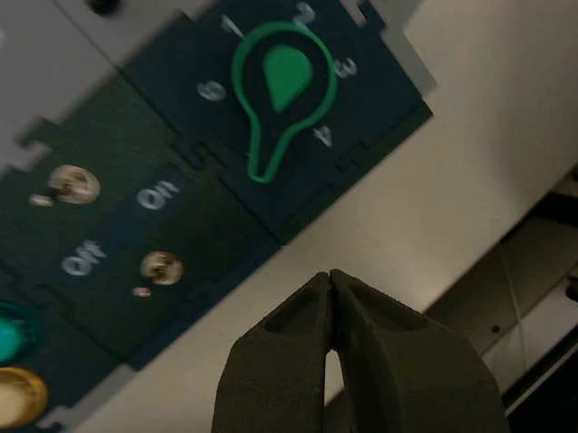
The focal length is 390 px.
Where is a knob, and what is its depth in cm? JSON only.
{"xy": [284, 76], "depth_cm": 15.7}
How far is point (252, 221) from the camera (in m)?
0.19
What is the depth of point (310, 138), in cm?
18.6
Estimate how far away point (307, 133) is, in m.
0.18
